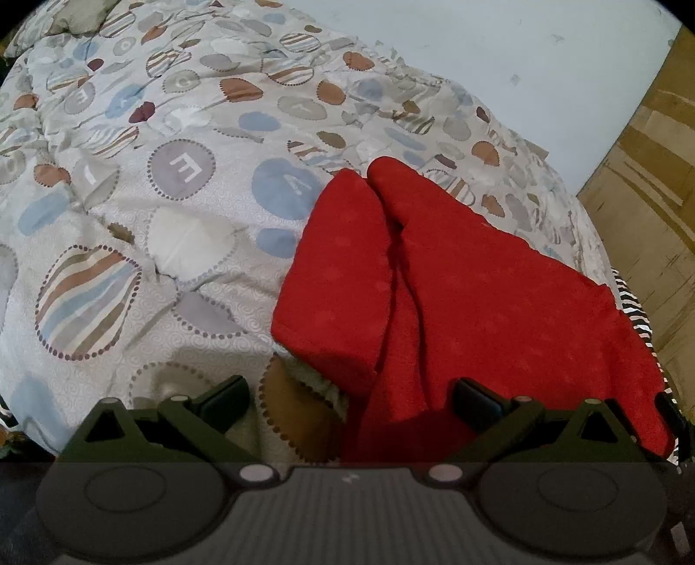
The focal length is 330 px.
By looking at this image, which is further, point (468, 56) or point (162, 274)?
point (468, 56)

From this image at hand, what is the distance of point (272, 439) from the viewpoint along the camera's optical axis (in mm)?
130

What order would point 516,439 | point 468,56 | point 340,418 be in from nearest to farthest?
1. point 516,439
2. point 340,418
3. point 468,56

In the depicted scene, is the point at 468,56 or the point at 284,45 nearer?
the point at 284,45

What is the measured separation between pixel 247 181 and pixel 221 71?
244 mm

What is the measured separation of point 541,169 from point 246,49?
2.226 feet

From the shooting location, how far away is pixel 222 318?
0.536ft

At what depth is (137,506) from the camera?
0.130 feet

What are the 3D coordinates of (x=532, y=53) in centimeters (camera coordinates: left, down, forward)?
(-80.4, -109.8, 93.2)

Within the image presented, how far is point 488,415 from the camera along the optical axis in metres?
0.108

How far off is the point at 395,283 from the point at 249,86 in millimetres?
359

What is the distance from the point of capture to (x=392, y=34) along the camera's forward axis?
1038 millimetres

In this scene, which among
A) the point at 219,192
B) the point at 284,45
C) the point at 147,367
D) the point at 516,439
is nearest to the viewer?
the point at 516,439

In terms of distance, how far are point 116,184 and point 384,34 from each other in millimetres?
1409

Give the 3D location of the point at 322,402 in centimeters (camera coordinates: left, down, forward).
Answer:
(1.4, 5.2, 15.8)

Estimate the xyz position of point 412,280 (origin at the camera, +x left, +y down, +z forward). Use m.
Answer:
(-0.036, -0.012, 0.186)

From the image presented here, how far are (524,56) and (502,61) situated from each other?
0.117m

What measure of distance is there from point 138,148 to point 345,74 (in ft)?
1.293

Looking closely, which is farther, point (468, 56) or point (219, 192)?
point (468, 56)

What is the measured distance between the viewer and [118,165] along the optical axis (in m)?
0.198

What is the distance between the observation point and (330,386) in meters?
0.165

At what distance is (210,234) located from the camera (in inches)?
7.66

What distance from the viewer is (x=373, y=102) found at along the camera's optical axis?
0.469 metres
